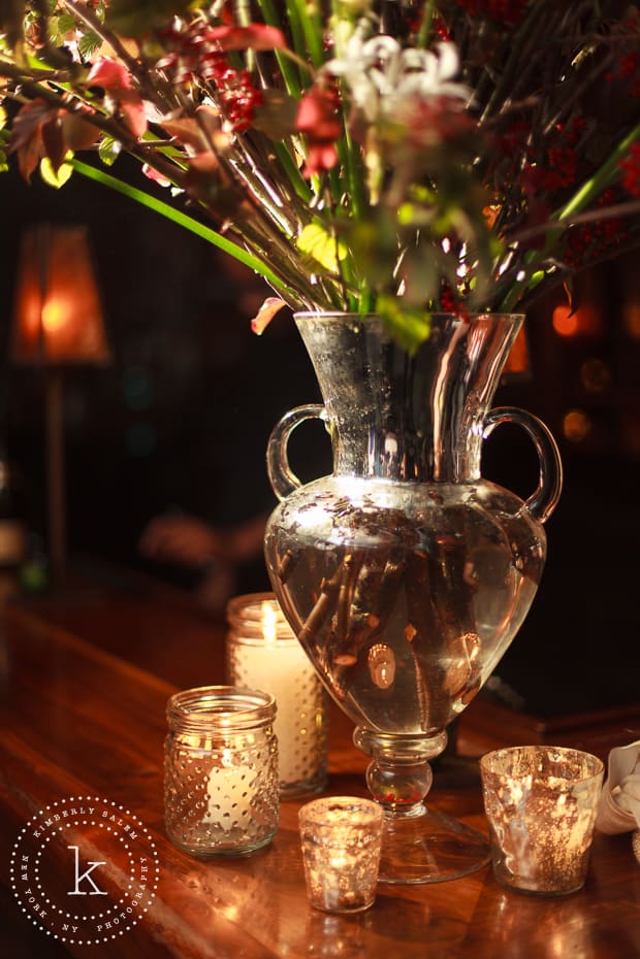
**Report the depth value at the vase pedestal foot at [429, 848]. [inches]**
about 50.3 inches

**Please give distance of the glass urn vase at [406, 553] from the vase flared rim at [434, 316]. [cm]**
about 15.4 centimetres

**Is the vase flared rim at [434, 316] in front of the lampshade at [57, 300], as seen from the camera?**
yes

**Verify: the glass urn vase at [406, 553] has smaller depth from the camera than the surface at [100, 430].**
yes

